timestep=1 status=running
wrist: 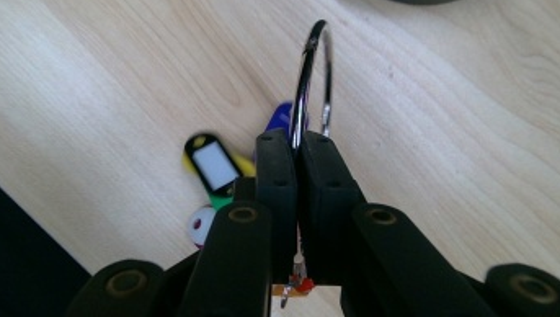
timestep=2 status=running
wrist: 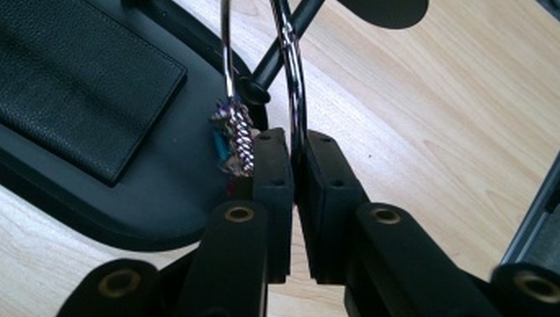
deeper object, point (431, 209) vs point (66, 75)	point (431, 209)
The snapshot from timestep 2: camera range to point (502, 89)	32.8 centimetres
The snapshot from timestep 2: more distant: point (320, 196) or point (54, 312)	point (54, 312)
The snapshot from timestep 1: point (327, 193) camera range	8.1 centimetres
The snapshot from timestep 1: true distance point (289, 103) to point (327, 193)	13.0 centimetres
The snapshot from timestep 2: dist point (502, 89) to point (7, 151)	40.1 centimetres
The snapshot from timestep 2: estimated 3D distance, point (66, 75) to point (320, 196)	22.6 centimetres
